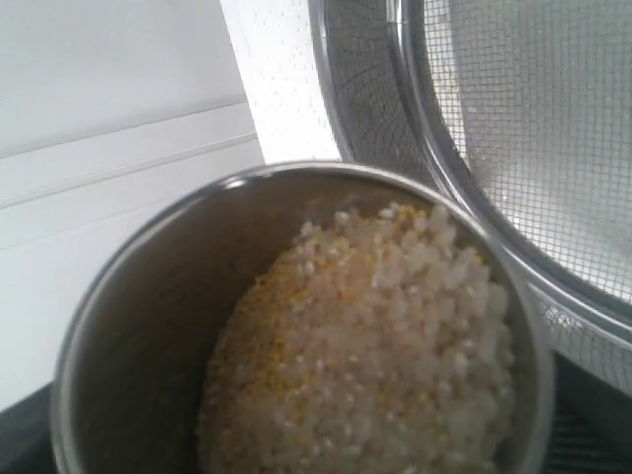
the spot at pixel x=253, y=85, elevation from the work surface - 0.0 cm
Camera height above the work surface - 16.3 cm
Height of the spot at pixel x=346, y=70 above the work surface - 5.8 cm
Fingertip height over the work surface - 11.8 cm
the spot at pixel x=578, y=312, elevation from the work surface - 2.5 cm
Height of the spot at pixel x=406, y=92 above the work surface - 2.9 cm
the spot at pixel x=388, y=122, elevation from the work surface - 4.1 cm
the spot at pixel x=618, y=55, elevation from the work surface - 0.0 cm
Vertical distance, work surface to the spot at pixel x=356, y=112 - 5.6 cm
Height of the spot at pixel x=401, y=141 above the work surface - 3.8 cm
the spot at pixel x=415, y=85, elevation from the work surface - 2.5 cm
